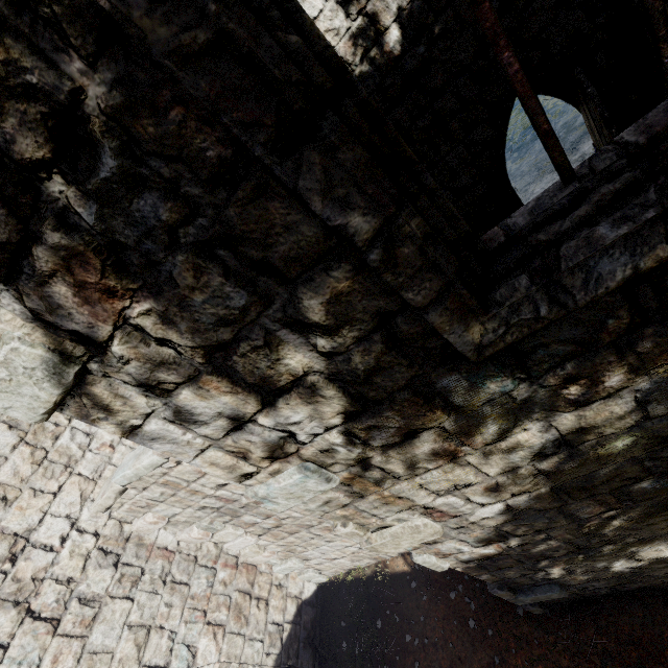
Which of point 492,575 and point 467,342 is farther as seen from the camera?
point 492,575

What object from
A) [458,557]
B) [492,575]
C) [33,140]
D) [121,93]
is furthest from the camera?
[492,575]

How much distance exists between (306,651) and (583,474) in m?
8.13

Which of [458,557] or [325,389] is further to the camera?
[458,557]

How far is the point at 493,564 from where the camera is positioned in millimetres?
3670

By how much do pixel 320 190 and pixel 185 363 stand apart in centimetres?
108

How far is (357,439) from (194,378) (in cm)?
103

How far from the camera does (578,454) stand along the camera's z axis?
2.20 metres

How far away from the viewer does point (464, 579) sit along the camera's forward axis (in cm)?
608

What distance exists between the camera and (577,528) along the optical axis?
3.02 meters

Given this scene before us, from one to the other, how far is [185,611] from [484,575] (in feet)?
18.2

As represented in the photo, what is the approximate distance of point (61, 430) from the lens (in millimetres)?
6270

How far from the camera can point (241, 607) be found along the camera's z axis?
6883 millimetres

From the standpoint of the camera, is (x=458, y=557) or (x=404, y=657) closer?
(x=458, y=557)

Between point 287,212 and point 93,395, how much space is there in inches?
58.9

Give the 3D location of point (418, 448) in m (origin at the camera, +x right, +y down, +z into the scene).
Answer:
(0.54, 0.73, 2.14)

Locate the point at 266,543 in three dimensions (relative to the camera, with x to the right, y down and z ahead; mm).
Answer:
(-1374, 4271, 6816)

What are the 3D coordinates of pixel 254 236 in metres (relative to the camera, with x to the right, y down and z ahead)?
(-0.29, -0.36, 1.22)

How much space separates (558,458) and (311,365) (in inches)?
72.5

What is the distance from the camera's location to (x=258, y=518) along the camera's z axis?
600 centimetres

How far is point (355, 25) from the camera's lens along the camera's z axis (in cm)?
495

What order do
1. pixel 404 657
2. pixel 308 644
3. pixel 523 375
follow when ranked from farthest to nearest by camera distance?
pixel 308 644, pixel 404 657, pixel 523 375

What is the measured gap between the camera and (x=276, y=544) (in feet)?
22.5
